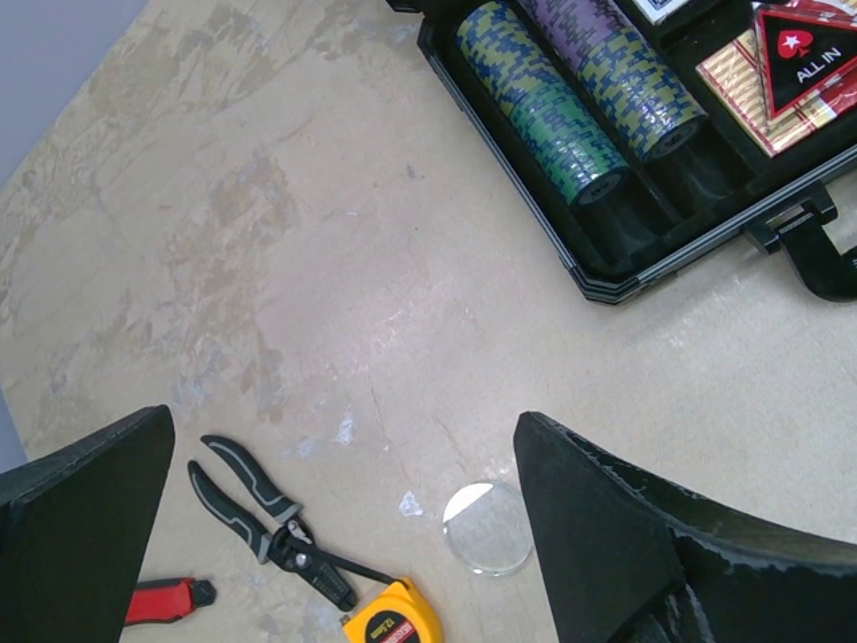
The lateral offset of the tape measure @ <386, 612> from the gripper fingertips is 1.7 centimeters right.
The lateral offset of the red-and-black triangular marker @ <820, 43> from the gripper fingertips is 23.1 centimeters right.
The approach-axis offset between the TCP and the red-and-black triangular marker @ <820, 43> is 21.3 centimeters.
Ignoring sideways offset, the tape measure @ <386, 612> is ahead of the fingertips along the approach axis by 3.0 centimeters.
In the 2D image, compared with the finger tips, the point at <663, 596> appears lower.
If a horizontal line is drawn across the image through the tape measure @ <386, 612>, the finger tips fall above it.
